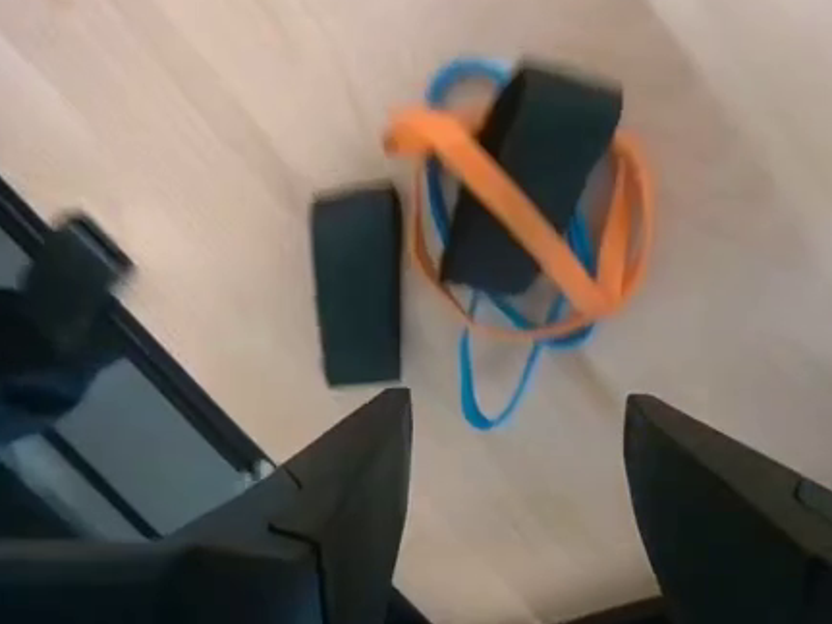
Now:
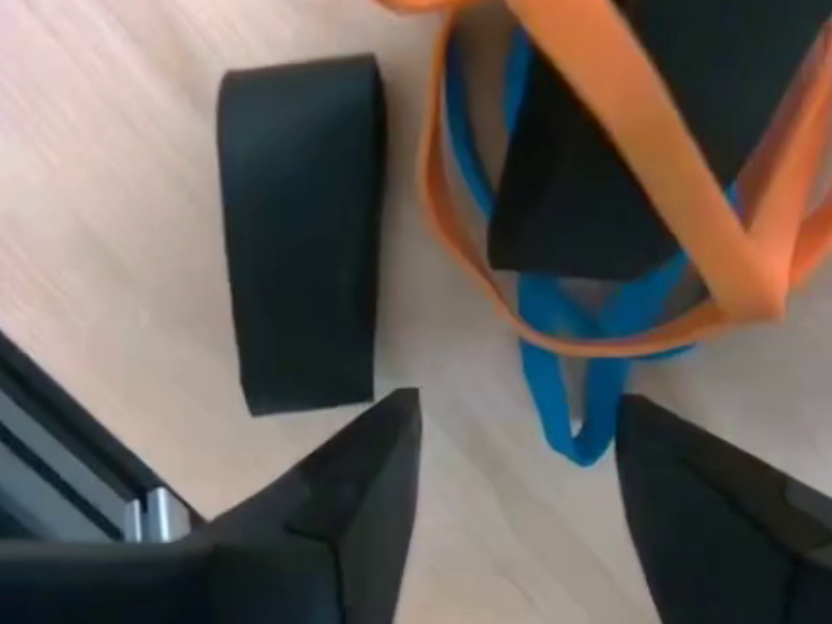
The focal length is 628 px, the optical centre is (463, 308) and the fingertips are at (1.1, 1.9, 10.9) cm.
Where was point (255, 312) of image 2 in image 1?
[333, 326]
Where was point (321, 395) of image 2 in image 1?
[371, 374]
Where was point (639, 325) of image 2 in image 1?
[542, 322]
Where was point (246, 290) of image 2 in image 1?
[329, 320]
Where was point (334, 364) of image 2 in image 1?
[378, 355]
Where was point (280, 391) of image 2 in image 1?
[348, 372]
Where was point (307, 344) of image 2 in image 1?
[362, 344]
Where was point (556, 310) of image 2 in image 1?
[503, 317]
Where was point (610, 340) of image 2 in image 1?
[528, 331]
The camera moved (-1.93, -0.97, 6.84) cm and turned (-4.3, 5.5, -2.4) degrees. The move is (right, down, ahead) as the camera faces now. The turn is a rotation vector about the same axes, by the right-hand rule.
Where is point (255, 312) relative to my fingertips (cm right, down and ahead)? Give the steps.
In image 1: (333, 326)
Lens distortion: small
Without the rotation = (333, 326) rotated by (4.3, -5.5, 2.4) degrees = (269, 272)
Parallax in y = 272 − 312 = -40 px
Pixels from centre = 272 − 308 = -36 px
Depth = (focal length × move down − pixels from centre × move ahead) / parallax = (628 × (-0.97) − (-36) × 6.84) / (-40) = (-609.16 − (-246.24)) / (-40) = -362.92 / (-40) = 9.1 cm
Right of the camera = (x − centre x) × depth / focal length = (255 − 463) × 9.1 / 628 = -3.0 cm
Down from the camera = (y − centre y) × depth / focal length = (312 − 308) × 9.1 / 628 = 0.1 cm
From the fingertips = (right, down, depth) − fingertips = (-3.0, 0.1, 9.1) − (1.1, 1.9, 10.9) = (-4.1, -1.8, -1.8) cm
Would the fingertips close on that exact spot? no
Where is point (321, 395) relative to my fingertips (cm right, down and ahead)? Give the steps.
In image 1: (371, 374)
Lens distortion: small
Without the rotation = (371, 374) rotated by (4.3, -5.5, 2.4) degrees = (307, 322)
Parallax in y = 322 − 395 = -73 px
Pixels from centre = 322 − 308 = 14 px
Depth = (focal length × move down − pixels from centre × move ahead) / parallax = (628 × (-0.97) − 14 × 6.84) / (-73) = (-609.16 − 95.76) / (-73) = -704.92 / (-73) = 9.7 cm
Right of the camera = (x − centre x) × depth / focal length = (321 − 463) × 9.7 / 628 = -2.2 cm
Down from the camera = (y − centre y) × depth / focal length = (395 − 308) × 9.7 / 628 = 1.3 cm
From the fingertips = (right, down, depth) − fingertips = (-2.2, 1.3, 9.7) − (1.1, 1.9, 10.9) = (-3.3, -0.6, -1.2) cm
Would the fingertips close on that exact spot? maybe
